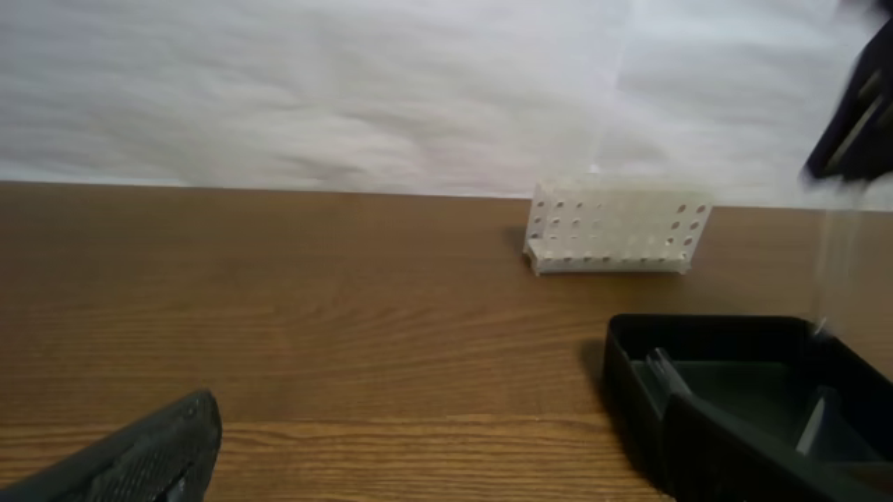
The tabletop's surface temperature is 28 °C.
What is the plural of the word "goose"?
Geese
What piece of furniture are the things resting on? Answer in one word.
Table
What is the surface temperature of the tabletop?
28 °C
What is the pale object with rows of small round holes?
A perforated rack
From the tips of the fingers, how far is it to the white perforated rack at pixel [613, 222]?
~0.411 m
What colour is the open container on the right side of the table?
The open container is black.
